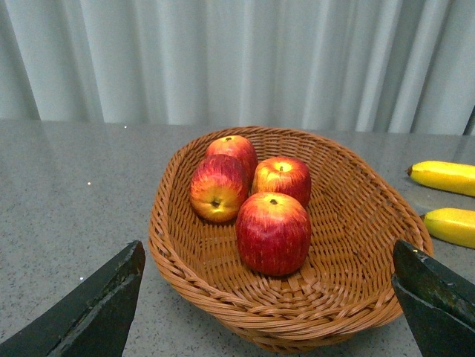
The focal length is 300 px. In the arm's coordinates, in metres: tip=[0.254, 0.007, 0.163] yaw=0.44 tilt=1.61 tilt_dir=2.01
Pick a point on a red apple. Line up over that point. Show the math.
Red apple: pixel (272, 222)
Where the gripper would land: below the image
Error right in the image ≈ 0.022 m
Error up in the image ≈ 0.122 m
Image right, in the arm's axes = (cos(yaw), sin(yaw)) = (cos(0.44), sin(0.44)) = (0.905, 0.426)
Image up, in the arm's axes = (-sin(yaw), cos(yaw)) = (-0.426, 0.905)
Move = error right × image right + error up × image up = 0.022 × (0.905, 0.426) + 0.122 × (-0.426, 0.905) = (-0.032, 0.120) m
Goal = tip + move = (0.254, 0.007) + (-0.032, 0.120) = (0.222, 0.127) m
Distance to move = √((-0.032)² + 0.120²) = 0.124 m
Lined up before the move (within 0.02 m)? 0.124 ≥ 0.02, so no
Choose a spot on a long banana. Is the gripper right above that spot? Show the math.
Long banana: pixel (447, 176)
Where the gripper would land: below the image
Error right in the image ≈ 0.296 m
Error up in the image ≈ 0.296 m
Image right, in the arm's axes = (cos(yaw), sin(yaw)) = (cos(0.44), sin(0.44)) = (0.905, 0.426)
Image up, in the arm's axes = (-sin(yaw), cos(yaw)) = (-0.426, 0.905)
Move = error right × image right + error up × image up = 0.296 × (0.905, 0.426) + 0.296 × (-0.426, 0.905) = (0.142, 0.394) m
Goal = tip + move = (0.254, 0.007) + (0.142, 0.394) = (0.396, 0.401) m
Distance to move = √(0.142² + 0.394²) = 0.419 m
Lined up (within 0.02 m)? 0.419 ≥ 0.02, so no
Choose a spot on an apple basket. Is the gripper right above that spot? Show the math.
Apple basket: pixel (340, 295)
Where the gripper would land: below the image
Error right in the image ≈ 0.080 m
Error up in the image ≈ 0.095 m
Image right, in the arm's axes = (cos(yaw), sin(yaw)) = (cos(0.44), sin(0.44)) = (0.905, 0.426)
Image up, in the arm's axes = (-sin(yaw), cos(yaw)) = (-0.426, 0.905)
Move = error right × image right + error up × image up = 0.080 × (0.905, 0.426) + 0.095 × (-0.426, 0.905) = (0.032, 0.120) m
Goal = tip + move = (0.254, 0.007) + (0.032, 0.120) = (0.286, 0.127) m
Distance to move = √(0.032² + 0.120²) = 0.124 m
Lined up (within 0.02 m)? 0.124 ≥ 0.02, so no
